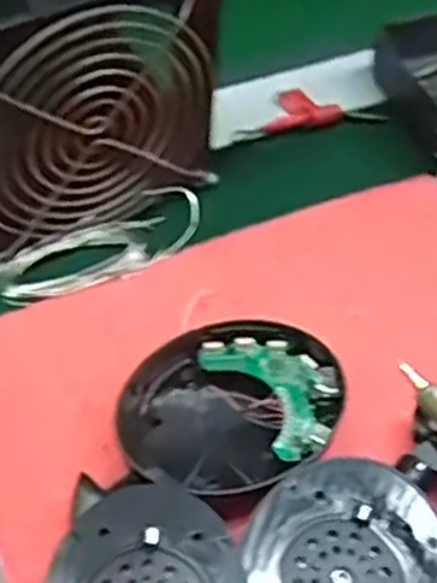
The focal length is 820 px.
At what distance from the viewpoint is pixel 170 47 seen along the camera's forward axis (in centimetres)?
34.7

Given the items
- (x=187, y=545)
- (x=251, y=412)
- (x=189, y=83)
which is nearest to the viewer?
(x=187, y=545)

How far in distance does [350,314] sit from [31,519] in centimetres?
16.7

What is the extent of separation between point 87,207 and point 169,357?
93 mm

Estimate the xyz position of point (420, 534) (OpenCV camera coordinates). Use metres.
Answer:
(0.071, 0.085, 0.283)

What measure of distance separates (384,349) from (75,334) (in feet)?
0.454

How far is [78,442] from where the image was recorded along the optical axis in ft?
1.088

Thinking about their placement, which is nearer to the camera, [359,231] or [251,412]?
[251,412]

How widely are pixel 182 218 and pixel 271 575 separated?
18.4 cm

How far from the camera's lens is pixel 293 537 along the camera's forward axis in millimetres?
281

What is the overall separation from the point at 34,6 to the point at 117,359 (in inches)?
5.63

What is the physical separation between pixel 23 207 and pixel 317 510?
182 millimetres

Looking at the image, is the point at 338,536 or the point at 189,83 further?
the point at 189,83

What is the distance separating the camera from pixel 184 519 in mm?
279

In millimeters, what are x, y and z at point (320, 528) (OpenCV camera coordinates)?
(36, 83, 284)

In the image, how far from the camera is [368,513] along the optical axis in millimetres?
285

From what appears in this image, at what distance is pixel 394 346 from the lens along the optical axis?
36.9 cm

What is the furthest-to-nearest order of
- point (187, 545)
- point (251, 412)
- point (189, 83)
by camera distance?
point (189, 83) → point (251, 412) → point (187, 545)

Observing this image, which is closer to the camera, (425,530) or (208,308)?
(425,530)

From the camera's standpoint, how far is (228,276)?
38.2 cm

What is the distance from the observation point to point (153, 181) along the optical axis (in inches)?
15.54

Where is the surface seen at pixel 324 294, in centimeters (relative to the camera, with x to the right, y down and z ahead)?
(4.8, 0.2, 37.8)

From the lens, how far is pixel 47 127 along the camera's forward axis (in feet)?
1.108
